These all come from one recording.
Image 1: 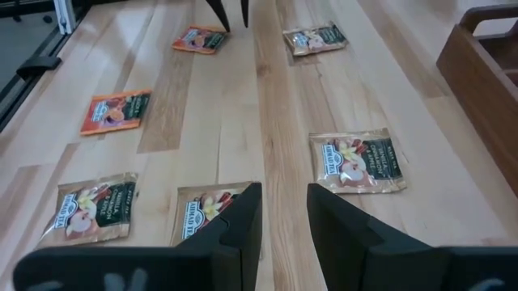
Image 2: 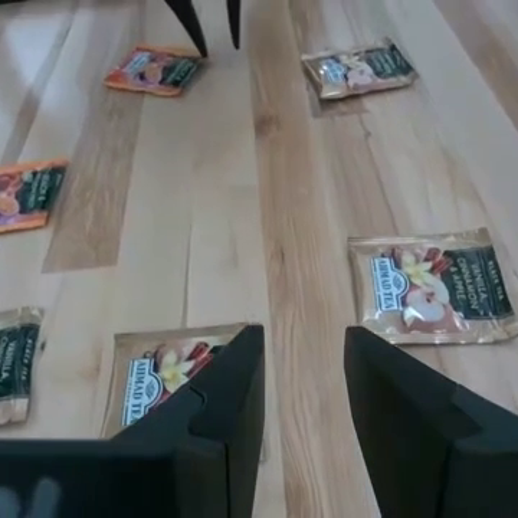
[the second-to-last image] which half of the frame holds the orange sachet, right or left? left
